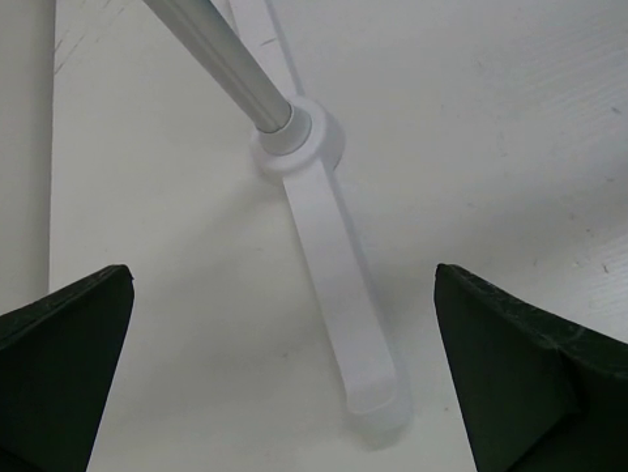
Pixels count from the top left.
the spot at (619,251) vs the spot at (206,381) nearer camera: spot at (619,251)
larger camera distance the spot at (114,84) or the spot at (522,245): spot at (114,84)
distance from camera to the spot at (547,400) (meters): 0.084
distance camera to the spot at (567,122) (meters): 0.281
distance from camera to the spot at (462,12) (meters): 0.332
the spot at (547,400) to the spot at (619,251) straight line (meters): 0.201
